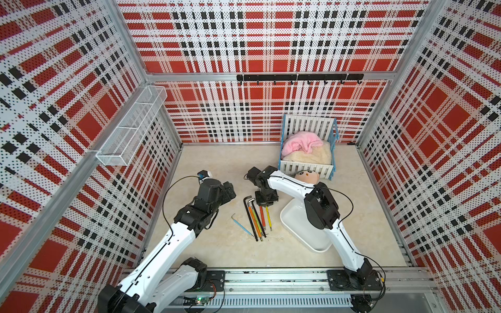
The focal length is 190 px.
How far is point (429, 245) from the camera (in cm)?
76.7
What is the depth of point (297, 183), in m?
0.649
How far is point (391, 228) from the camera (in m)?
0.904
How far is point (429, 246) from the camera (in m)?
0.768
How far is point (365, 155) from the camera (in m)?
1.229
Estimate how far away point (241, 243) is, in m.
0.845
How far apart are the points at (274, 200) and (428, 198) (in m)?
0.622
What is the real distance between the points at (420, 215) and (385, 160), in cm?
32.2
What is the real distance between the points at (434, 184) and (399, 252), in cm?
32.6
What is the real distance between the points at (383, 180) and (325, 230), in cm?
64.8
